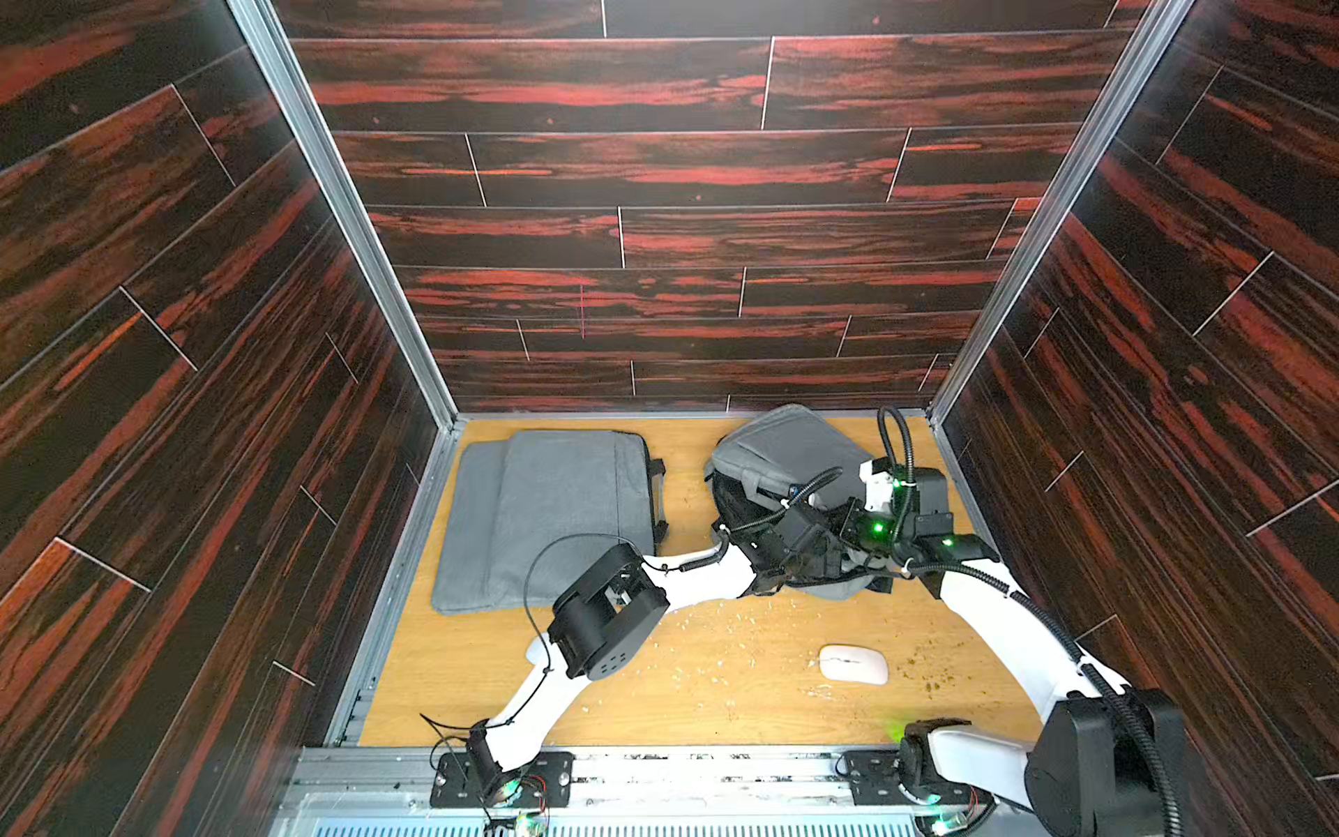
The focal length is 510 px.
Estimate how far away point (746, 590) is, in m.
0.686
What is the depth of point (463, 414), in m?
1.269
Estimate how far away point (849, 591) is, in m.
0.879
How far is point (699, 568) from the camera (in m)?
0.604
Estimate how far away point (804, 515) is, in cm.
72.3
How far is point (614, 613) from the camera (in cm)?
57.5
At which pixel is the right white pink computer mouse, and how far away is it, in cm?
(858, 664), 83.9 cm
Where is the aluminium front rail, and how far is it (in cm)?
(799, 785), 75.9 cm
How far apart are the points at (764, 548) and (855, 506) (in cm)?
14.4
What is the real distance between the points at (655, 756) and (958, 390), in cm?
99.7
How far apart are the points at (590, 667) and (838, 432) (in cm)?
79.4
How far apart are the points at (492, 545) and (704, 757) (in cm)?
51.2
